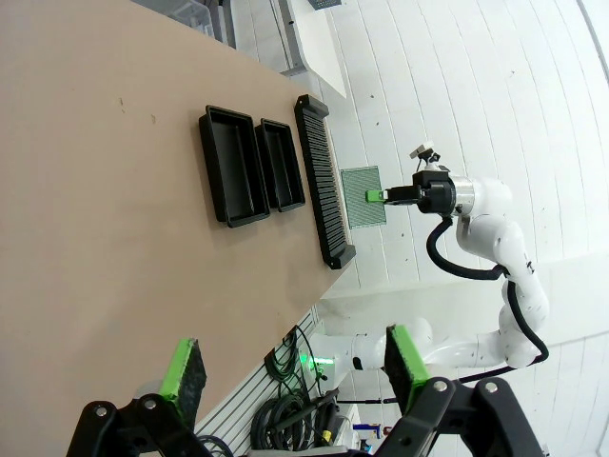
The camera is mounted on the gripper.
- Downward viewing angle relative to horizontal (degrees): 22
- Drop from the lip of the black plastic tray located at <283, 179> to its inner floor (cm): 2
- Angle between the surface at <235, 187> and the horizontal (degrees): 1
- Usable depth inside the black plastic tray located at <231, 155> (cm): 3
